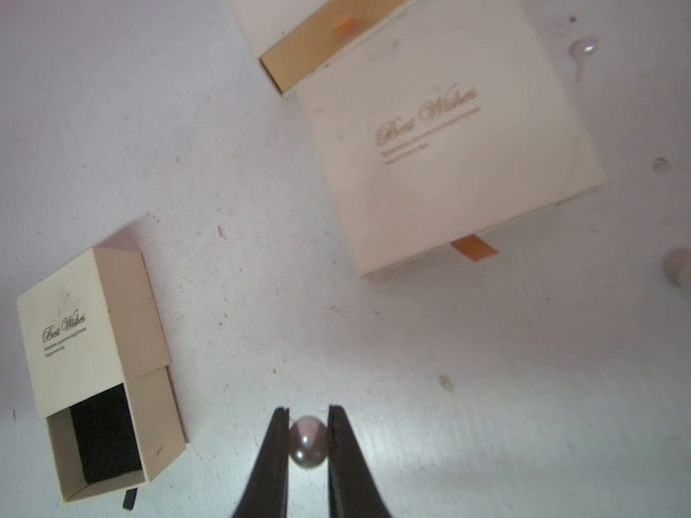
<question>Which has the lower depth value, the pale round pearl earring @ (x=308, y=441) or the cream drawer-style jewelry box @ (x=99, y=367)?</question>
<answer>the pale round pearl earring</answer>
